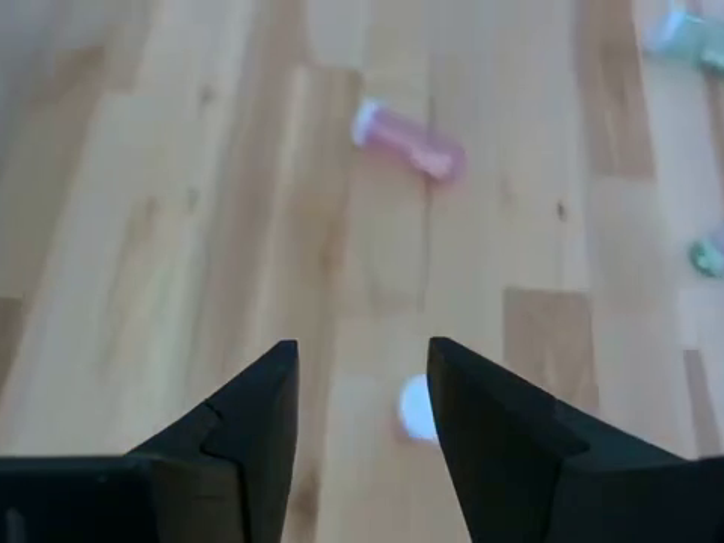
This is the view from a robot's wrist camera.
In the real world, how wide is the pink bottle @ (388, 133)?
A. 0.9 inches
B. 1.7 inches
A
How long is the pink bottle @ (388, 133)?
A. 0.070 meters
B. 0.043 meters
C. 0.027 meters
A
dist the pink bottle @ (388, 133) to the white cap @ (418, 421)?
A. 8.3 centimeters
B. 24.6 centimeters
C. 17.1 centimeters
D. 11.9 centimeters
C
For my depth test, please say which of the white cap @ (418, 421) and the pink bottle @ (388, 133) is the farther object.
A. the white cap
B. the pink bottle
B
